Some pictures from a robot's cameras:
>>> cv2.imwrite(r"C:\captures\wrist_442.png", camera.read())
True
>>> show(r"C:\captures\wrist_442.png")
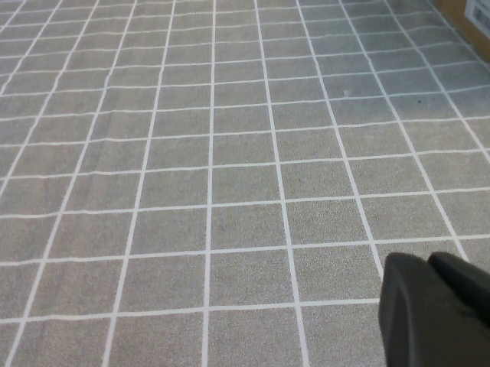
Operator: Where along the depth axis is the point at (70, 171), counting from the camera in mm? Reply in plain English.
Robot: I'd say 322 mm.
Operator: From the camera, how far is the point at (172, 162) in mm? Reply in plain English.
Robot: The camera is 325 mm from the point at (172, 162).
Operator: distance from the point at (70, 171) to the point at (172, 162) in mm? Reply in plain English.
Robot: Somewhere around 70 mm.
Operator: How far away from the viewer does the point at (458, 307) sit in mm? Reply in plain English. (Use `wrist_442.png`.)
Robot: 84 mm, roughly.
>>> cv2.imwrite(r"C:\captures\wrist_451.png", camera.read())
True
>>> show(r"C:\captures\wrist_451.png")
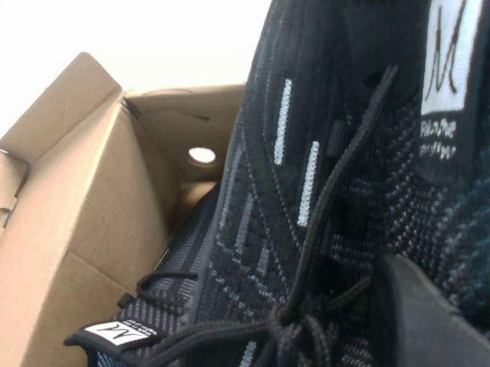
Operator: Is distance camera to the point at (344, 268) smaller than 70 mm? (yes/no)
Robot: No
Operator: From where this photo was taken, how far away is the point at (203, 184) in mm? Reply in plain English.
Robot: Close to 435 mm.
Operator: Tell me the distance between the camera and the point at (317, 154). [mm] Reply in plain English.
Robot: That's 136 mm.
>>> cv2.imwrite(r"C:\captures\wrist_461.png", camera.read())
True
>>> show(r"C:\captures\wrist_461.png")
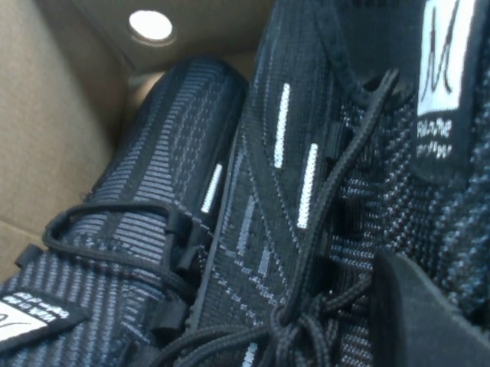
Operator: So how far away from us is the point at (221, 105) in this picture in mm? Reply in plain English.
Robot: The depth is 213 mm.
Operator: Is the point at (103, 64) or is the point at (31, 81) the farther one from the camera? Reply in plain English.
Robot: The more distant is the point at (103, 64).
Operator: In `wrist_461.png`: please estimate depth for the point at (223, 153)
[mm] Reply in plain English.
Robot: Close to 202 mm.
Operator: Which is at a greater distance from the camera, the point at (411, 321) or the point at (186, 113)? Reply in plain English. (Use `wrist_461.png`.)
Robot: Probably the point at (186, 113).
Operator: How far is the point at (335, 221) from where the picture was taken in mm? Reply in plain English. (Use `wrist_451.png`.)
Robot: About 130 mm from the camera.
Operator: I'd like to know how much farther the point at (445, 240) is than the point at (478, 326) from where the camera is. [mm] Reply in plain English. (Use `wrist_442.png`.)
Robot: 188 mm, approximately.
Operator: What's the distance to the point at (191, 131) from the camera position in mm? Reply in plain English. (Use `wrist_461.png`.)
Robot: About 206 mm.
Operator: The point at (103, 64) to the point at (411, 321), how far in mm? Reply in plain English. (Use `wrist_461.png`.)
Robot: Around 236 mm.
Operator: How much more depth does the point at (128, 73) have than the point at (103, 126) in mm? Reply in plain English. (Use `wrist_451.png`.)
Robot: The gap is 239 mm.
